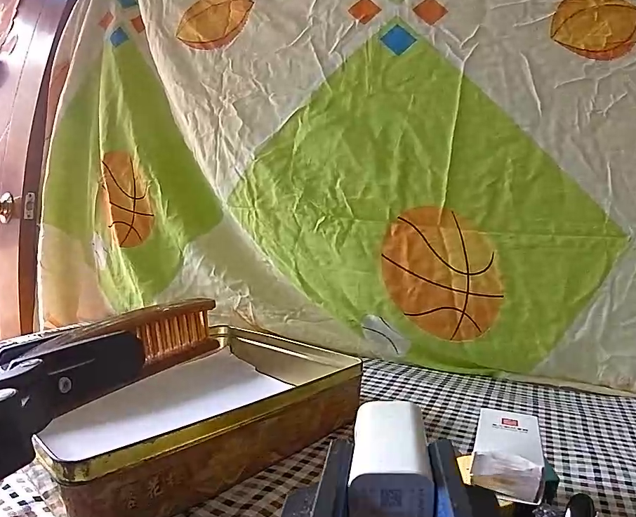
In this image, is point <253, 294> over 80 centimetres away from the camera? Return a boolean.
False
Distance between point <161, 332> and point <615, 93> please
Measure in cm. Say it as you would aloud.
Fifty-six centimetres.
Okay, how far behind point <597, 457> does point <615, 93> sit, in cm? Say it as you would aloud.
Fifteen centimetres.
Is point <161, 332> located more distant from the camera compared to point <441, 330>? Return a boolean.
False
